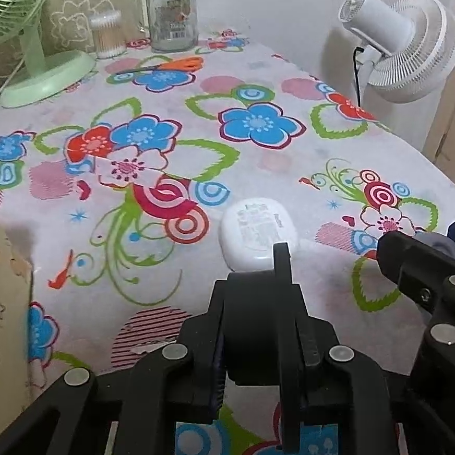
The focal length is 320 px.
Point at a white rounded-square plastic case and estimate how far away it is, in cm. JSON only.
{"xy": [256, 231], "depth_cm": 18.5}
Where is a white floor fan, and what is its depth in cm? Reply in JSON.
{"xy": [407, 47], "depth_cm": 57.6}
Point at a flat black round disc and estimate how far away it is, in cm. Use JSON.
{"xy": [256, 328], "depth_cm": 8.8}
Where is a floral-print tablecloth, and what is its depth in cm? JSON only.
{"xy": [199, 125], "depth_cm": 30.0}
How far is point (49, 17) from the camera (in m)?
0.42
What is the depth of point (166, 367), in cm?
7.0
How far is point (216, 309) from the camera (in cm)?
9.6
